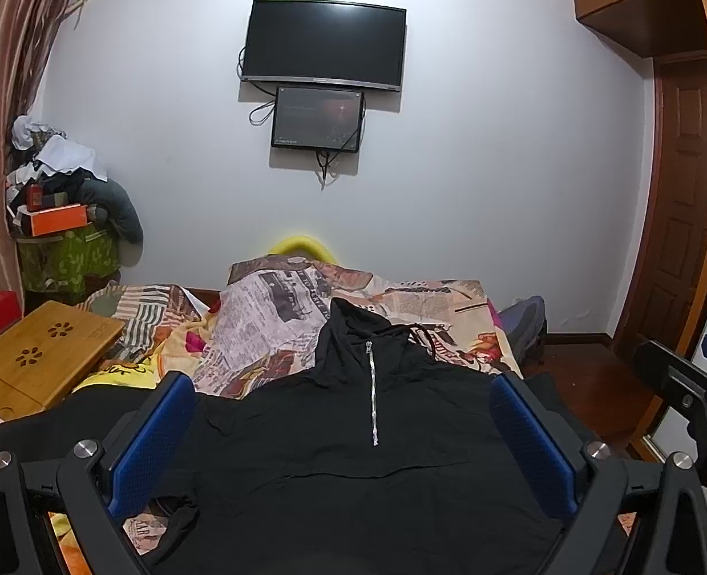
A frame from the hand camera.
Operator: Tell me how far it is between the spot at pixel x=372, y=465 and the spot at pixel x=343, y=109. (in m)
Robot: ~1.41m
Operator: So how far away from us is the spot at pixel x=372, y=465 in this picture? (in m)
Robot: ~0.41m
Operator: how far away is the spot at pixel x=361, y=49 from the spot at pixel x=80, y=361
(in m)
Robot: ~1.57m
Operator: Depth order question: does the spot at pixel x=361, y=49 come after the spot at pixel x=80, y=361 going away from the camera?
Robot: Yes
